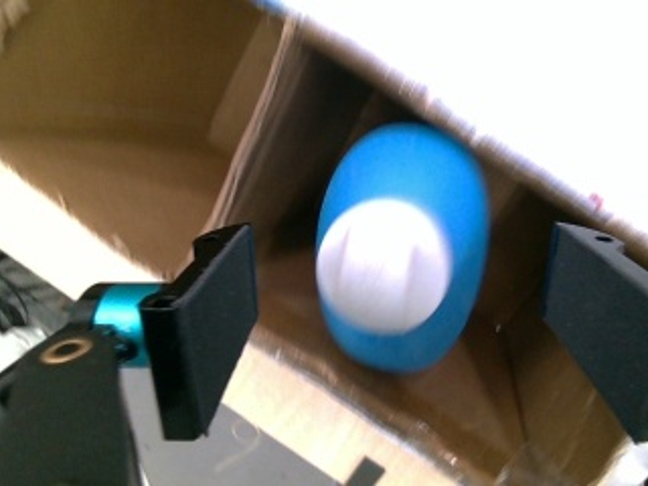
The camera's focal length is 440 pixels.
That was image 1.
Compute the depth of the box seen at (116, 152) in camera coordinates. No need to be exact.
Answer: 9 in
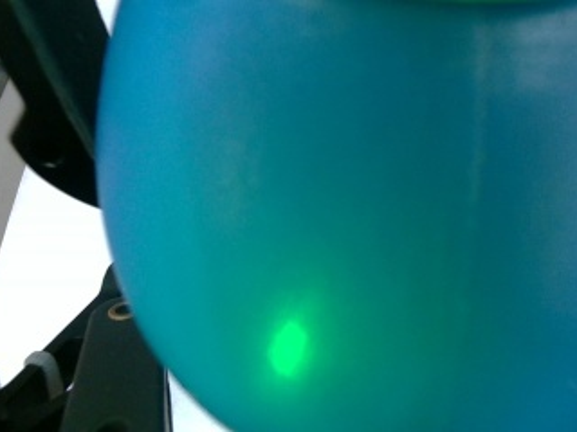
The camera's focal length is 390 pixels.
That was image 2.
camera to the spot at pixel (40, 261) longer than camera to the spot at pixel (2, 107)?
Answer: No
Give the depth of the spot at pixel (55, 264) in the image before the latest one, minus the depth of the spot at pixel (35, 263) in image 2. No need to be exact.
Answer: 6 in
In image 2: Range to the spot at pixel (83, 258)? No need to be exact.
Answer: 10 in
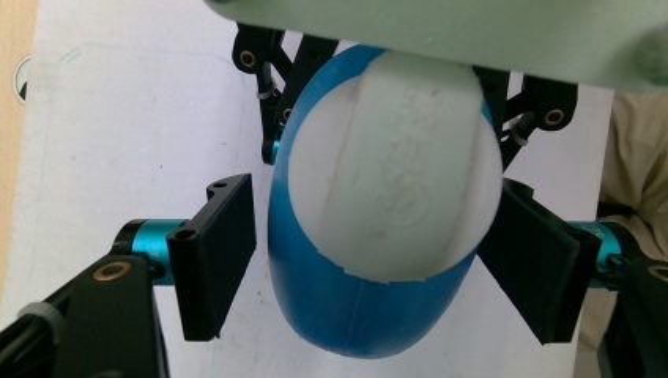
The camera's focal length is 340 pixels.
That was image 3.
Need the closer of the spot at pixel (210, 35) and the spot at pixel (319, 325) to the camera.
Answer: The spot at pixel (319, 325)
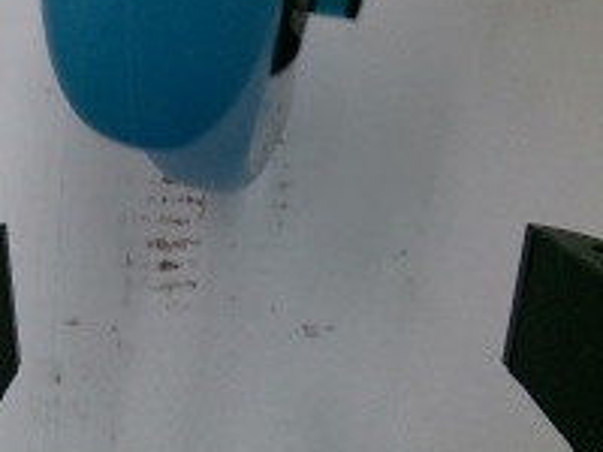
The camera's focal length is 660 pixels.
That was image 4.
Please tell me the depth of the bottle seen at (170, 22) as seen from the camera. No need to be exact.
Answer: 5 in
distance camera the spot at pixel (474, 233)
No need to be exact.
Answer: 13 in
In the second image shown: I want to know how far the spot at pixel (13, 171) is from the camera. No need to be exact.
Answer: 44 in
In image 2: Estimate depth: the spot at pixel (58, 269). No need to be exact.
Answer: 10 in
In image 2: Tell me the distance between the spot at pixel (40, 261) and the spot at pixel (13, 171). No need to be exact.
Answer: 44 in
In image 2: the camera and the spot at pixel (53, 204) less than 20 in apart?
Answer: Yes
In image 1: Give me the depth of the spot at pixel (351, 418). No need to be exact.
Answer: 14 in
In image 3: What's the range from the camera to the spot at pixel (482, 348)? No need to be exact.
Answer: 11 in
